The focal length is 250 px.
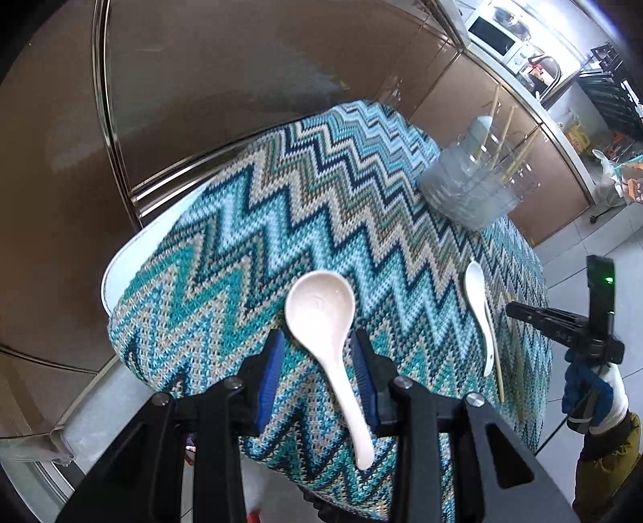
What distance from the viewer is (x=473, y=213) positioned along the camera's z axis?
284mm

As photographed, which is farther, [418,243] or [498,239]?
[498,239]

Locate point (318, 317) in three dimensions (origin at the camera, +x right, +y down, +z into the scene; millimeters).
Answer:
(0, 31, 161)

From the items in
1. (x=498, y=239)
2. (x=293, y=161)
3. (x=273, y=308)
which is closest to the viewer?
(x=273, y=308)

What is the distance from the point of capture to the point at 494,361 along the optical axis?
0.23 metres

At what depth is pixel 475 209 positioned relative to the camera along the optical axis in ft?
0.91

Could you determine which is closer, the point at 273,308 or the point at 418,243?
the point at 273,308

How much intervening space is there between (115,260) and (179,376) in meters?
0.10

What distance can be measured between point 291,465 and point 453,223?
0.34 meters

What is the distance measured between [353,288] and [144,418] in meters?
0.17

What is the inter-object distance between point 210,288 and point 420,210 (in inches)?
10.07

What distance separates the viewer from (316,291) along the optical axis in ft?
0.53

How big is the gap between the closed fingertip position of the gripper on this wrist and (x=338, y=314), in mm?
40

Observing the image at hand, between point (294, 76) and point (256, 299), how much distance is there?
28.8 cm

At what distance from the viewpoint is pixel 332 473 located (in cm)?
12.8

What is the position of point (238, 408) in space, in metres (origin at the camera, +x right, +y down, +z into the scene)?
(-0.026, 0.045, 0.069)

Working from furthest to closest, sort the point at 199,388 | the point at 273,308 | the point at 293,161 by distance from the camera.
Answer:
the point at 293,161 > the point at 273,308 > the point at 199,388

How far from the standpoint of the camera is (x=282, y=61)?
21.0 cm

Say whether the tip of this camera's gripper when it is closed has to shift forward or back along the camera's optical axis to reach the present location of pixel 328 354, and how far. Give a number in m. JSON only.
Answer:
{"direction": "forward", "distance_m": 0.028}

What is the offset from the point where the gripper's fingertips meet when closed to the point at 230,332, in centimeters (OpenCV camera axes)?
(-5.6, 0.5, 1.7)

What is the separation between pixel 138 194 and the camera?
0.674 feet

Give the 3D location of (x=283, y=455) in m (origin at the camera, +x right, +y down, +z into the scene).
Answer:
(-0.022, 0.118, 0.125)

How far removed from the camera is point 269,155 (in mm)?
220

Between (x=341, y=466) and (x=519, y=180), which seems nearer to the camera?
(x=341, y=466)

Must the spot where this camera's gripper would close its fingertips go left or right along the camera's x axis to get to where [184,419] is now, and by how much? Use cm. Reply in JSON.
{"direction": "left", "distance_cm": 4.3}

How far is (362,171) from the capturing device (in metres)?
0.27

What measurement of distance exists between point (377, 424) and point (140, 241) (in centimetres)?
19.0
